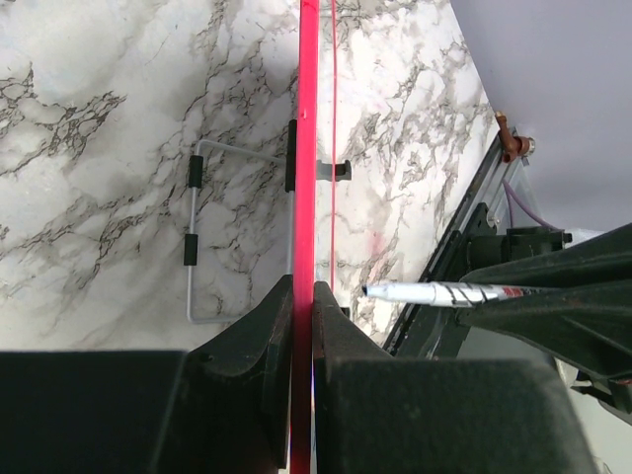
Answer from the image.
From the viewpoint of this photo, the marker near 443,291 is 163 mm away.
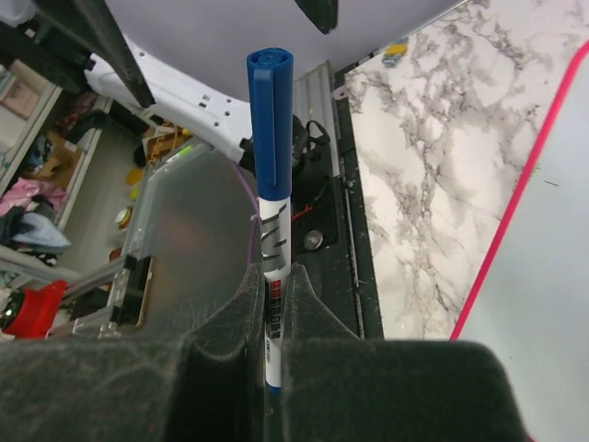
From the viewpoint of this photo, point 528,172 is 255 mm away.
